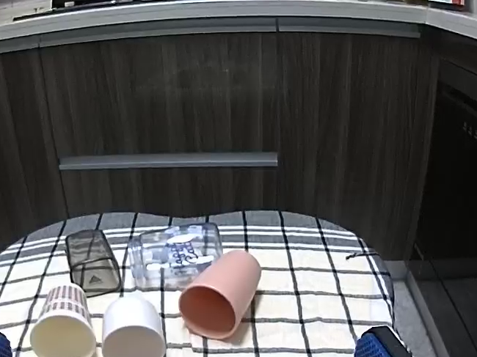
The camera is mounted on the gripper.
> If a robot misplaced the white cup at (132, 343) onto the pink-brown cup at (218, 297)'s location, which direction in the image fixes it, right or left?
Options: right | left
left
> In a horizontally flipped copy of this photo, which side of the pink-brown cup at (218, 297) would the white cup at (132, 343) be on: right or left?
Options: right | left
right
